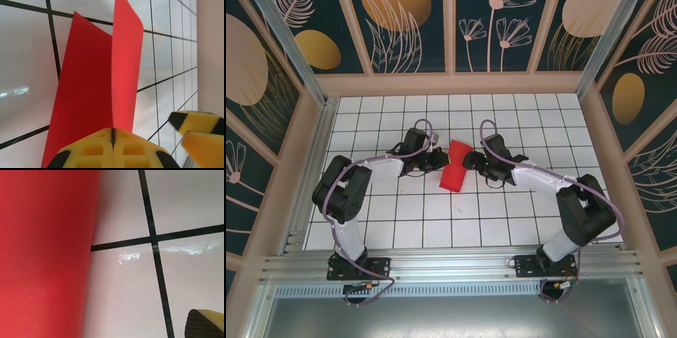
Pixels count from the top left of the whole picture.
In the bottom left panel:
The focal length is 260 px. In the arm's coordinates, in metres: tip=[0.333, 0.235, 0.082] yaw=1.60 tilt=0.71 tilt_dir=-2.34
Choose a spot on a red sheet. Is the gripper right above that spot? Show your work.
Red sheet: at (12, 201)
Spot straight below the gripper: (148, 288)
Gap right in the picture ≈ -0.058 m
Gap up in the picture ≈ 0.052 m
Picture right, in the arm's axes = (cos(yaw), sin(yaw)) = (cos(1.60), sin(1.60)) = (-0.029, 1.000)
Picture up, in the arm's axes = (-sin(yaw), cos(yaw)) = (-1.000, -0.029)
Move = gap right × picture right + gap up × picture up = -0.058 × (-0.029, 1.000) + 0.052 × (-1.000, -0.029) = (-0.050, -0.060) m
New position = tip + move = (0.333, 0.235) + (-0.050, -0.060) = (0.283, 0.175) m
Distance to move = √((-0.050)² + (-0.060)²) = 0.078 m
Lined up (within 0.02 m)? 0.078 ≥ 0.02, so no
